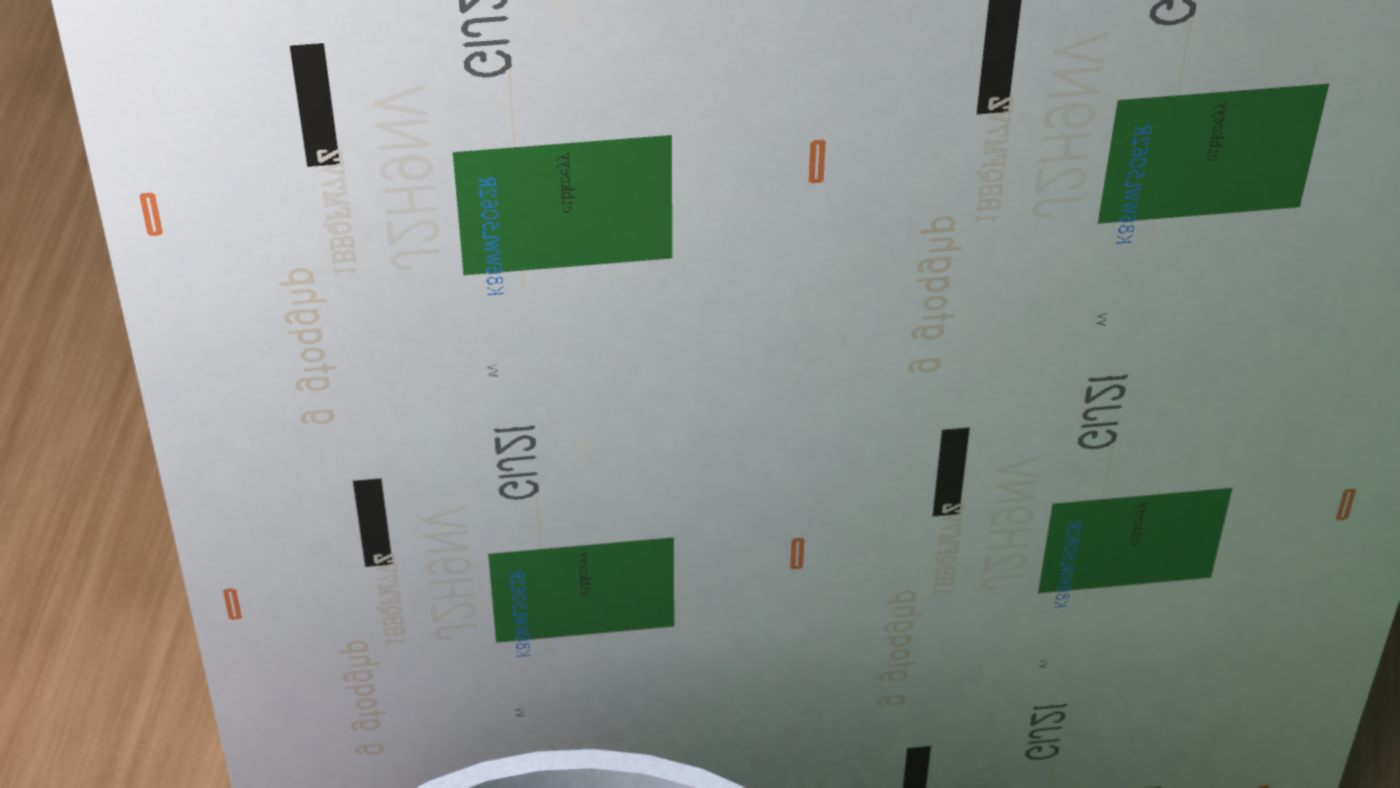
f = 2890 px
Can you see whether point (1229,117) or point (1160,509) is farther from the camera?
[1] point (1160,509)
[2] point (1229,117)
1

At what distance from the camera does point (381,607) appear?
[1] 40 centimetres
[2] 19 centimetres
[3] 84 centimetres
1

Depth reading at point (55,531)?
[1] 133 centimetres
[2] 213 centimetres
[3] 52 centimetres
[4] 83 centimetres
3

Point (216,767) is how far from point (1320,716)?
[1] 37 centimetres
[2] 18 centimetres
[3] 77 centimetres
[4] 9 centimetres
2

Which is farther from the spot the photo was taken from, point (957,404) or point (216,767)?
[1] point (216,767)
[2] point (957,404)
1

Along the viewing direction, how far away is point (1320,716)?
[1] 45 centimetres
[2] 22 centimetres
1

